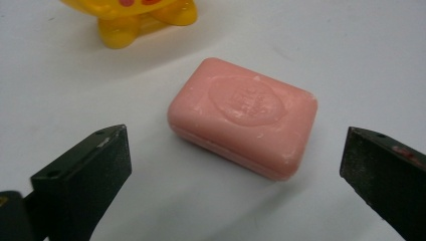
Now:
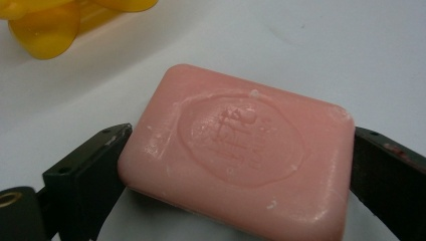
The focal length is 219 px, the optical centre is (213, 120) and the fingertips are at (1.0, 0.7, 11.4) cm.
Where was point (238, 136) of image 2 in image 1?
[244, 99]
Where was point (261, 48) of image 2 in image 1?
[266, 60]
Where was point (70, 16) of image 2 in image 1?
[136, 23]
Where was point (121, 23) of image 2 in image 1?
[168, 32]
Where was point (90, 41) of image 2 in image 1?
[146, 41]
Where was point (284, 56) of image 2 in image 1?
[282, 67]
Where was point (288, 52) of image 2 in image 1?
[285, 64]
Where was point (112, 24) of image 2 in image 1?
[162, 32]
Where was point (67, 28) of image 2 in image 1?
[132, 31]
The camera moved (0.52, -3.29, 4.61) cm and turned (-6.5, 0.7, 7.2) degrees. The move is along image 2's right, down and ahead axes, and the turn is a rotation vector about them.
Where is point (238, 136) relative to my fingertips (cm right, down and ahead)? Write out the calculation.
In image 1: (244, 99)
Lens distortion: small
With the camera's turn undone = (244, 99) rotated by (6.5, -0.7, -7.2) degrees = (237, 70)
Disparity in y = 70 − 136 = -66 px
Pixels from centre = 70 − 120 = -50 px
Depth = (focal length × move down − pixels from centre × move ahead) / disparity = (219 × (-3.29) − (-50) × 4.61) / (-66) = (-720.51 − (-230.5)) / (-66) = -490.01 / (-66) = 7.4 cm
Right of the camera = (x − centre x) × depth / focal length = (238 − 213) × 7.4 / 219 = 0.8 cm
Down from the camera = (y − centre y) × depth / focal length = (136 − 120) × 7.4 / 219 = 0.5 cm
From the fingertips = (right, down, depth) − fingertips = (0.8, 0.5, 7.4) − (1.0, 0.7, 11.4) = (-0.2, -0.2, -4.0) cm
Is that point where the fingertips would close? maybe
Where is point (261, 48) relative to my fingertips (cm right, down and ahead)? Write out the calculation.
In image 1: (266, 60)
Lens distortion: small
With the camera's turn undone = (266, 60) rotated by (6.5, -0.7, -7.2) degrees = (255, 26)
Disparity in y = 26 − 48 = -22 px
Pixels from centre = 26 − 120 = -94 px
Depth = (focal length × move down − pixels from centre × move ahead) / disparity = (219 × (-3.29) − (-94) × 4.61) / (-22) = (-720.51 − (-433.34)) / (-22) = -287.17 / (-22) = 13.1 cm
Right of the camera = (x − centre x) × depth / focal length = (261 − 213) × 13.1 / 219 = 2.9 cm
Down from the camera = (y − centre y) × depth / focal length = (48 − 120) × 13.1 / 219 = -4.3 cm
From the fingertips = (right, down, depth) − fingertips = (2.9, -4.3, 13.1) − (1.0, 0.7, 11.4) = (1.9, -5.0, 1.7) cm
Is that point where the fingertips would close? no
